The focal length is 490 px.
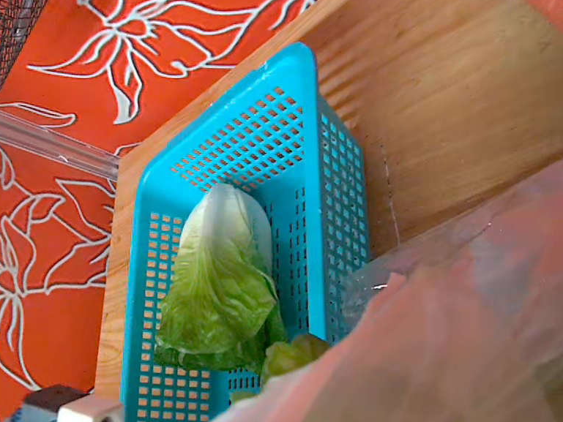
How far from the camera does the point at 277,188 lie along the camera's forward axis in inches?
21.07

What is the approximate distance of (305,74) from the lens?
393 mm

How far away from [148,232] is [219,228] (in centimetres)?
11.4

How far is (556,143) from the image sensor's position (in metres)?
0.359

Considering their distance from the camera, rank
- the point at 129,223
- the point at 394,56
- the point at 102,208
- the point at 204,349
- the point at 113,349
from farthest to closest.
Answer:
the point at 102,208 → the point at 129,223 → the point at 113,349 → the point at 394,56 → the point at 204,349

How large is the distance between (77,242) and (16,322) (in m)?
0.177

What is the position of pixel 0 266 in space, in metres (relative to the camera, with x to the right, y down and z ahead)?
(-0.465, 0.082, 0.734)

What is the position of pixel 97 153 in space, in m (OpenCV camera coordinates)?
(-0.342, -0.099, 0.878)

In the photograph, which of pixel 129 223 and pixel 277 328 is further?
pixel 129 223

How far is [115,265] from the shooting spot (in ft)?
2.601

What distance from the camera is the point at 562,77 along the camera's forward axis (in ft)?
1.208

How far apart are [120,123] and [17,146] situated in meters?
0.193

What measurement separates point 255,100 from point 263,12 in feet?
0.687

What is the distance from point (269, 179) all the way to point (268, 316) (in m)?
0.151

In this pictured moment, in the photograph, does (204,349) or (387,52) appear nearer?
(204,349)

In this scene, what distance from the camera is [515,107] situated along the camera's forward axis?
1.261ft

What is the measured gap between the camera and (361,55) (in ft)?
1.659

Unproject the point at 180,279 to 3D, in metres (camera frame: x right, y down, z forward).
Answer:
(-0.100, 0.062, 0.464)

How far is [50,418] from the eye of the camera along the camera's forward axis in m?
0.210

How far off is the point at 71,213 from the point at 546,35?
73.0cm

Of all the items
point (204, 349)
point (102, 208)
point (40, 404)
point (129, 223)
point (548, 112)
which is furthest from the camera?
point (102, 208)

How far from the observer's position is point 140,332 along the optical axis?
1.632ft
